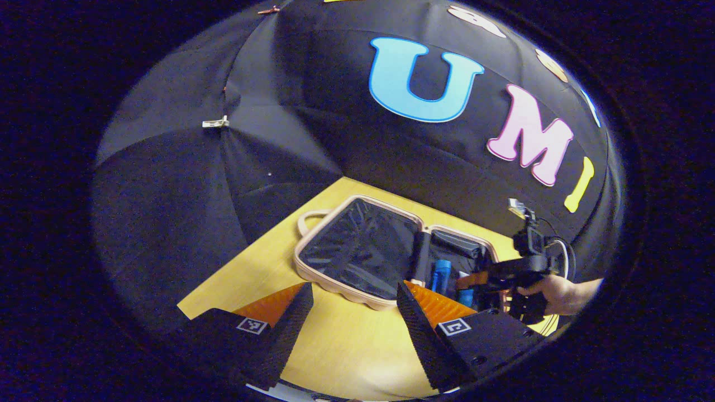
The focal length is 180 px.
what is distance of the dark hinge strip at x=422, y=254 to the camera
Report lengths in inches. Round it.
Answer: Approximately 15 in
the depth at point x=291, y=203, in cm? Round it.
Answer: Approximately 73 cm
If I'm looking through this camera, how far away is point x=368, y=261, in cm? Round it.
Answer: Approximately 37 cm
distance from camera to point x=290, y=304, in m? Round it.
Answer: Approximately 0.10 m
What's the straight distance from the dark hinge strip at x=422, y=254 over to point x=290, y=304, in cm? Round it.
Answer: Approximately 35 cm
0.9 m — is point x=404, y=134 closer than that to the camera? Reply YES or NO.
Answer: YES
